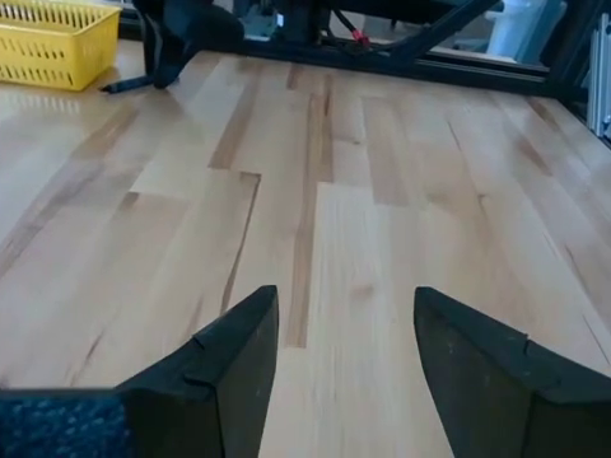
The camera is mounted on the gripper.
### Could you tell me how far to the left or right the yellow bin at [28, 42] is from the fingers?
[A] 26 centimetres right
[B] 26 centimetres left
B

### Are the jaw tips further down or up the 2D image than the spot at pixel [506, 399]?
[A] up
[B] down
A

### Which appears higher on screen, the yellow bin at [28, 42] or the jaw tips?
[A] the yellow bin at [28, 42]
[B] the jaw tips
A

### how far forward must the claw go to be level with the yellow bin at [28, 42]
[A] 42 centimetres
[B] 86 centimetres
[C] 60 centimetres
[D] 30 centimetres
D

